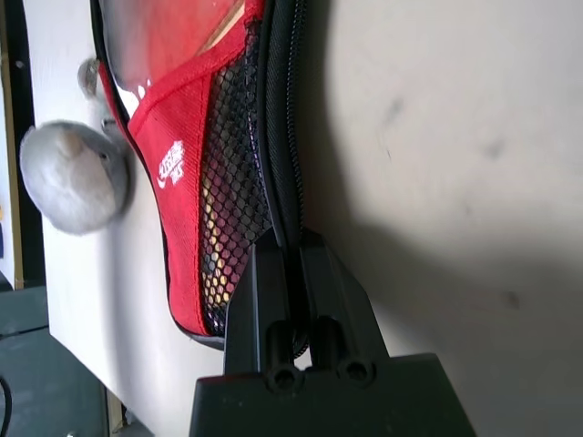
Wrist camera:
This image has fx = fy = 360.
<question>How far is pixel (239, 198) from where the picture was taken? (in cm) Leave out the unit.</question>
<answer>13.2</answer>
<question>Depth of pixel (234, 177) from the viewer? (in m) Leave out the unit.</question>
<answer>0.133</answer>
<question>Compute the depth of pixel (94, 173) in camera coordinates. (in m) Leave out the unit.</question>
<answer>0.257</answer>
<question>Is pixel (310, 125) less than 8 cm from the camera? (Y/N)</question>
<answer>N</answer>
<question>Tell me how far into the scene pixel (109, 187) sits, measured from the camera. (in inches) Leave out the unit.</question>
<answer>10.5</answer>
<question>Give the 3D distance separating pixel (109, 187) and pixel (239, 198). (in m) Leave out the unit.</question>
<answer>0.176</answer>
